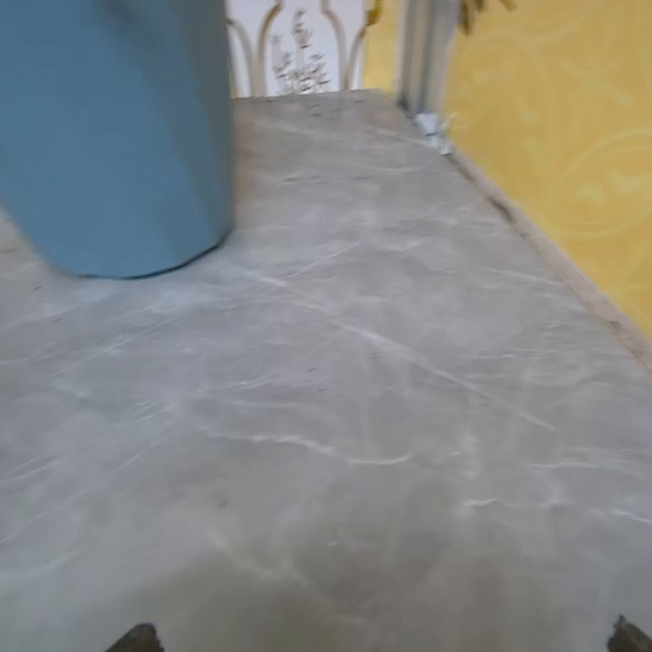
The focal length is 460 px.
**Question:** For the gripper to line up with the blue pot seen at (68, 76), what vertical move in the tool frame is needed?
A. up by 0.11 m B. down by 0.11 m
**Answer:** A. up by 0.11 m

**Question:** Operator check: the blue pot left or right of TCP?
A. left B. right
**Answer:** A. left

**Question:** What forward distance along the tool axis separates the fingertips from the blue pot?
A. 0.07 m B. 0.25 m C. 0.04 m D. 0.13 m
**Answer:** D. 0.13 m

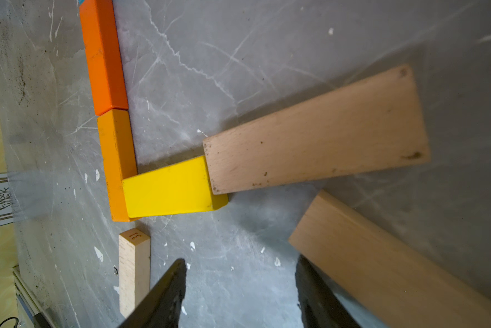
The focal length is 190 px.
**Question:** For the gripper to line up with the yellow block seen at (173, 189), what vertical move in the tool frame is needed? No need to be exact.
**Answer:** Up by 0.02 m

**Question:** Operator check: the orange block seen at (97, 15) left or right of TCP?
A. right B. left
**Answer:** B. left

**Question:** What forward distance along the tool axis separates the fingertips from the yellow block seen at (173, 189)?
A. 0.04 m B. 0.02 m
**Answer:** A. 0.04 m

